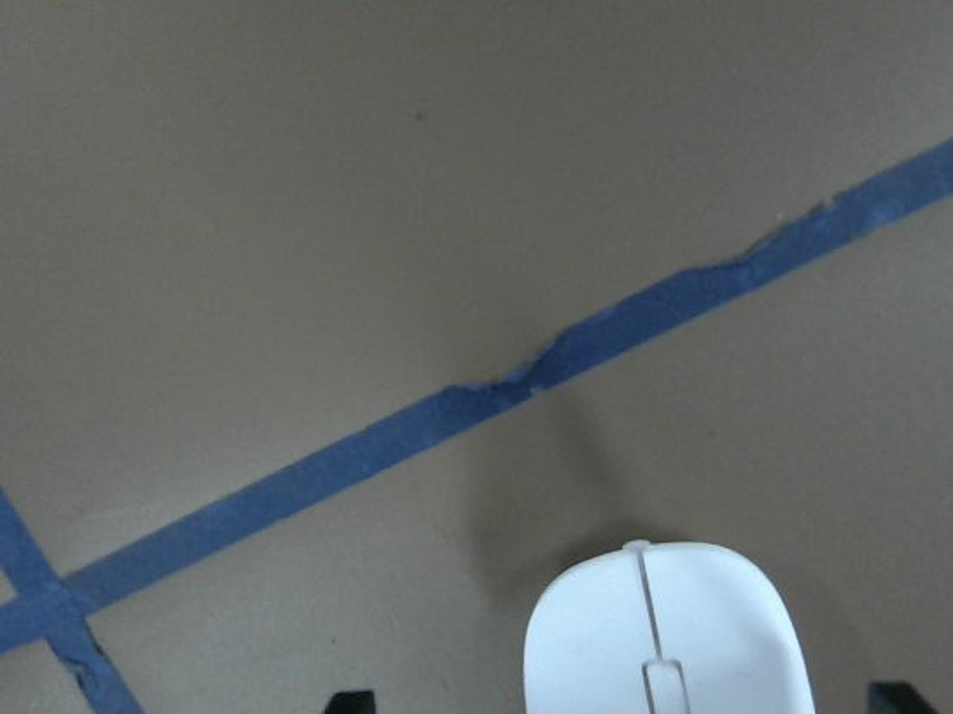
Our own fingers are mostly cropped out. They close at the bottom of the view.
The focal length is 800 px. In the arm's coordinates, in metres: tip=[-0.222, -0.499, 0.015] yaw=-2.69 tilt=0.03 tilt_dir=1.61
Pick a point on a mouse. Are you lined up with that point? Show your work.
Mouse: at (677, 707)
Going straight down, the gripper lands at: (618, 709)
Gap right in the picture: about 0.011 m
Gap up in the picture: about 0.001 m
Picture right, in the arm's axes = (cos(yaw), sin(yaw)) = (cos(-2.69), sin(-2.69)) = (-0.900, -0.436)
Picture up, in the arm's axes = (-sin(yaw), cos(yaw)) = (0.436, -0.900)
Move = gap right * picture right + gap up * picture up = 0.011 * (-0.900, -0.436) + 0.001 * (0.436, -0.900) = (-0.009, -0.006) m
New position = tip + move = (-0.222, -0.499) + (-0.009, -0.006) = (-0.231, -0.505) m
Length of the move = sqrt((-0.009)^2 + (-0.006)^2) = 0.011 m
Lined up (within 0.02 m)? 0.011 < 0.02, so yes
